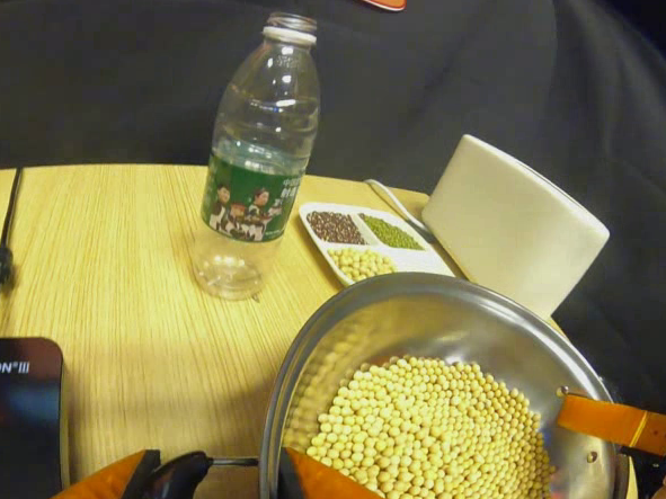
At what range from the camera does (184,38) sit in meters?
0.338

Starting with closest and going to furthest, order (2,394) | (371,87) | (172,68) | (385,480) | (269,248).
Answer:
1. (2,394)
2. (385,480)
3. (269,248)
4. (172,68)
5. (371,87)

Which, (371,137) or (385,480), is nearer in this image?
(385,480)

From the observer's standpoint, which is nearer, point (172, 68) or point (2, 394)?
point (2, 394)

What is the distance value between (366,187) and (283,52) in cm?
41.5

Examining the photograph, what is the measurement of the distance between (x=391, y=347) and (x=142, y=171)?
38.2 cm

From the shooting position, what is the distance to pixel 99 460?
12.5 cm

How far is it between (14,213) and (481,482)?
0.477 meters

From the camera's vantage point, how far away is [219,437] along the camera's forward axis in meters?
0.171

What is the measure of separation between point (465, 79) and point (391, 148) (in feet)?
0.652

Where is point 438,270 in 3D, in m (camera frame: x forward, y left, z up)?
(0.392, -0.120, -0.023)

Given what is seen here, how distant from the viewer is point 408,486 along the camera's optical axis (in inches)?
6.22

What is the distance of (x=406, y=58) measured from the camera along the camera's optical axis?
1.481 feet

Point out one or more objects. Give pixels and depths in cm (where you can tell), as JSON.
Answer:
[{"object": "black cable", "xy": [0, 259]}, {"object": "plastic bottle", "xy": [259, 158], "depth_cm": 20.8}, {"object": "steel pot", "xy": [445, 321], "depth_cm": 24.3}]

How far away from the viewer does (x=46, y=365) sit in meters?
0.113

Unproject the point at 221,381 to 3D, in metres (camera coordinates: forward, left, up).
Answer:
(0.204, 0.067, -0.094)

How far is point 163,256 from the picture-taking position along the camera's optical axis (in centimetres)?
28.5

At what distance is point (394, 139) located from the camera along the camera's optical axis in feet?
1.852
